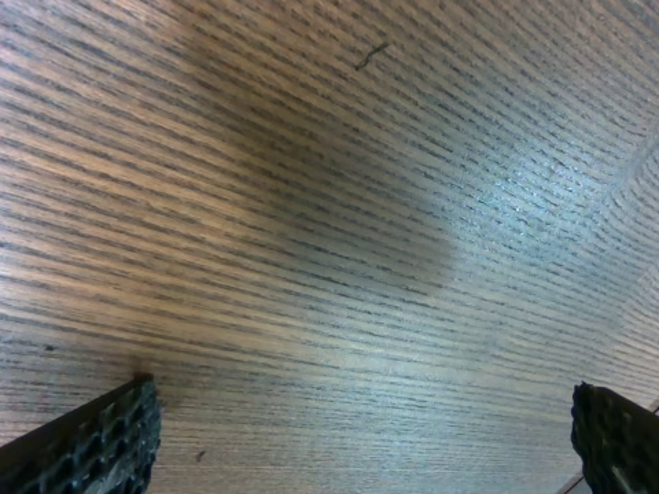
checking depth order, pixel (586,345) or pixel (545,89) nearer the camera? Tell me briefly.
Answer: Closer: pixel (545,89)
Could you estimate how far pixel (195,233) is from the camera? No need to be exact. Answer in a sentence.
Answer: Pixel (195,233) sits about 3in away.
how far apart pixel (290,397) and pixel (195,233)
No need to be exact. Answer in a sentence.
Answer: It's about 2in.
Kindly provide the distance between pixel (448,290) and pixel (545,89). No need to be exact. Tell me briefly.
Answer: roughly 2in
Please tell me the depth of pixel (448,290) as seen from the camera. No need to be exact. Tell me briefly.
Answer: 4in from the camera.
please estimate depth for pixel (247,334)
No need to be exact. Tell me briefly.
Answer: About 4in.
